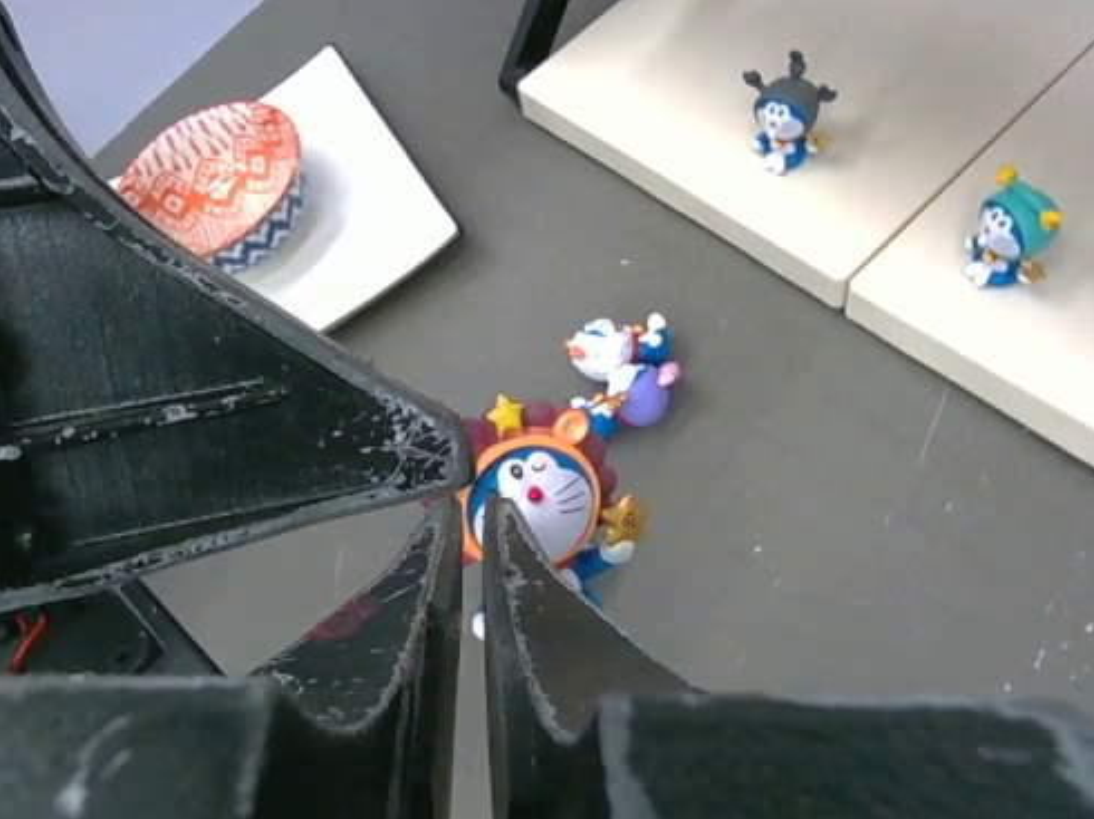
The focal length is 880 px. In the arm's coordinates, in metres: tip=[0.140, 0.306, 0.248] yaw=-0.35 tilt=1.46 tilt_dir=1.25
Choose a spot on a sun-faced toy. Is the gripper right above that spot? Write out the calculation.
Sun-faced toy: pixel (536, 451)
Where the gripper would land: (651, 769)
Gap right in the picture ≈ 0.010 m (measured parallel to the ground, though from here the point appears left of the landing spot)
Gap up in the picture ≈ 0.016 m
Picture right, in the arm's axes = (cos(yaw), sin(yaw)) = (cos(-0.35), sin(-0.35)) = (0.939, -0.343)
Picture up, in the arm's axes = (-sin(yaw), cos(yaw)) = (0.343, 0.939)
Move = gap right * picture right + gap up * picture up = 0.010 * (0.939, -0.343) + 0.016 * (0.343, 0.939) = (0.015, 0.012) m
New position = tip + move = (0.140, 0.306) + (0.015, 0.012) = (0.155, 0.318) m
Distance to move = sqrt(0.015^2 + 0.012^2) = 0.019 m
Lined up (within 0.02 m)? 0.019 < 0.02, so yes
